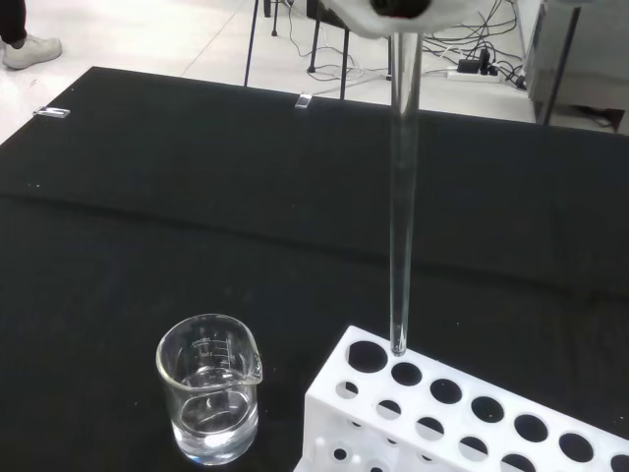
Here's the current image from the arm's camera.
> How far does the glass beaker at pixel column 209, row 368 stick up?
It's 10 cm tall.
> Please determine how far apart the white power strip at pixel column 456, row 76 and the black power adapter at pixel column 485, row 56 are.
Roughly 19 cm in a straight line.
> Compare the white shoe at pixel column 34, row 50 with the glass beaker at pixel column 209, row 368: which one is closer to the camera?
It's the glass beaker.
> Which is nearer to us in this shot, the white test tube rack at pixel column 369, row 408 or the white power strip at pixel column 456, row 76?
It looks like the white test tube rack is nearer.
